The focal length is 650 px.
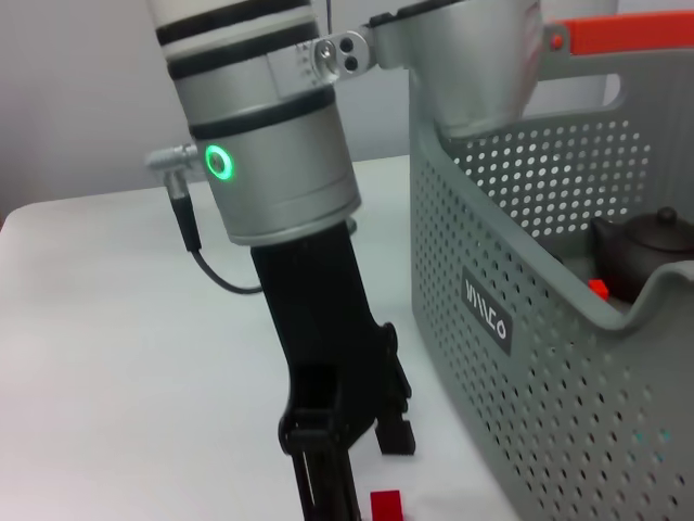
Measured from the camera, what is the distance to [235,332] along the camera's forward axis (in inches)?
18.96

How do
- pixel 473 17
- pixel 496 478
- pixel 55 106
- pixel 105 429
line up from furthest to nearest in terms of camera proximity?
pixel 55 106 → pixel 105 429 → pixel 496 478 → pixel 473 17

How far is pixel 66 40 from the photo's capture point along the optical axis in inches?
26.54

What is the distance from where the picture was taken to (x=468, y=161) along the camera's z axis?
474 mm

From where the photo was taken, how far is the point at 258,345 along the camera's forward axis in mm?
468

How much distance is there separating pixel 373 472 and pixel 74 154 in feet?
1.793

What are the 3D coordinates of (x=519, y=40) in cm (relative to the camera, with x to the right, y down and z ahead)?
(6.1, -8.3, 24.4)

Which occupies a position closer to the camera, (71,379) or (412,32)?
(412,32)

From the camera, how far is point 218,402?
42.0 centimetres

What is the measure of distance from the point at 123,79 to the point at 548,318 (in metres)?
0.591

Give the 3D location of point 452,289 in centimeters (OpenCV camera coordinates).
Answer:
(5.5, 1.4, 36.4)

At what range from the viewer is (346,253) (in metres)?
0.279

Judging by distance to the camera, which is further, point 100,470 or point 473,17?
point 100,470

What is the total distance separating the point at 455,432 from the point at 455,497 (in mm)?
46

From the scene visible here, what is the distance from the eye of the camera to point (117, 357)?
0.464 metres

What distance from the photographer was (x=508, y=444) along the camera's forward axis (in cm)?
32.5

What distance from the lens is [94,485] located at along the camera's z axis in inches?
14.49

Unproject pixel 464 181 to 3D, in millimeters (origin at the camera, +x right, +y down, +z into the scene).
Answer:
(54, -40, 319)

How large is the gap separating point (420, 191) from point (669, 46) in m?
0.218

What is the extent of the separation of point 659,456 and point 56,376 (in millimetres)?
379

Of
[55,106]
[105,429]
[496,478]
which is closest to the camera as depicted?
[496,478]

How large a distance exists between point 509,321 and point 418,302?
0.160 meters
